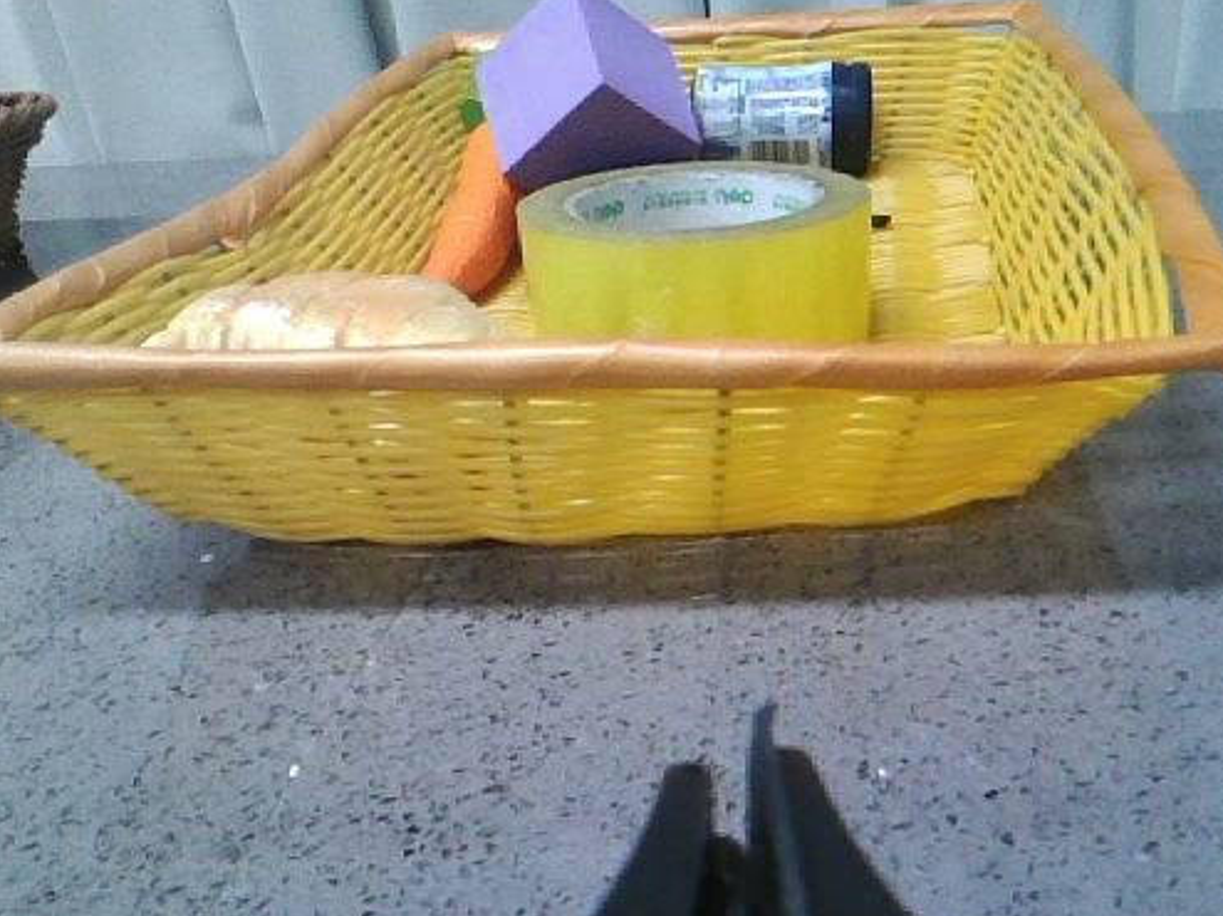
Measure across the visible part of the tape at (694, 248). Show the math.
Actual size ≈ 10.6 cm
Edges: (520, 245), (869, 254)
Size in the image = sqrt((869 - 520)^2 + (254 - 245)^2) = 349 px
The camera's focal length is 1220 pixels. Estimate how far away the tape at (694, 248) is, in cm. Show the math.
Depth = focal length * actual size / size in the image = 1220 * 10.6 / 349 = 37.1 cm
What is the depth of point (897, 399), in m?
0.263
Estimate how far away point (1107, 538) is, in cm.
29.5
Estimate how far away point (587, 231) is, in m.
0.352
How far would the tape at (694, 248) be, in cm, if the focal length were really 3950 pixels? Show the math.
Depth = focal length * actual size / size in the image = 3950 * 10.6 / 349 = 120.0 cm
